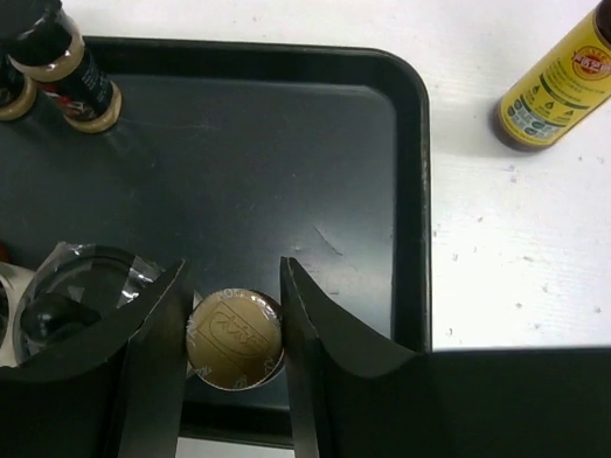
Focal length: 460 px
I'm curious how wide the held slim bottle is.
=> 2.6 centimetres
